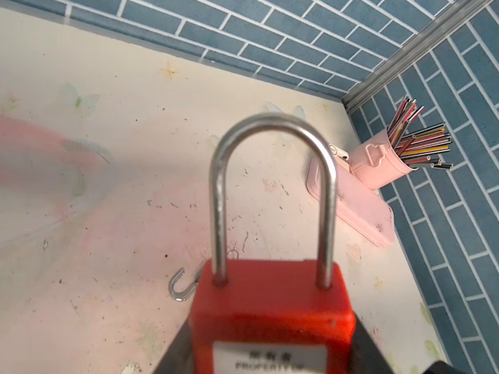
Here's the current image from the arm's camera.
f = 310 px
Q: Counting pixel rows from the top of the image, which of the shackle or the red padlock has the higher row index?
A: The red padlock.
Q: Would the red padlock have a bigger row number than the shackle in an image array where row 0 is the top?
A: Yes.
